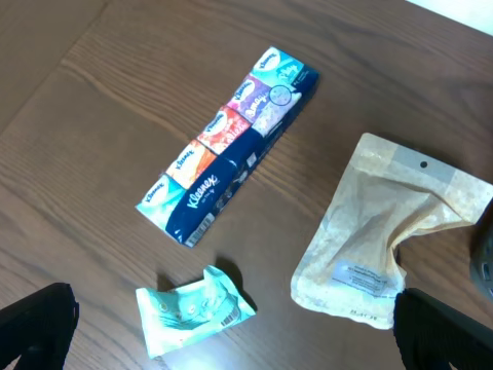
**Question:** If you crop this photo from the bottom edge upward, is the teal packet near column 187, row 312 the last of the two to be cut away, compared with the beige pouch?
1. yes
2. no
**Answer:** 2.

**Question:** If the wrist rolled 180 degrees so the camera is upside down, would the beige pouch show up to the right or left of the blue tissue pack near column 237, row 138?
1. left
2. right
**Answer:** 1.

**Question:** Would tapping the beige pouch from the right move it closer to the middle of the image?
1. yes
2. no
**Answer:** 1.

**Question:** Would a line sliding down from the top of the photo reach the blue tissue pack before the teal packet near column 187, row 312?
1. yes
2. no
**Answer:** 1.

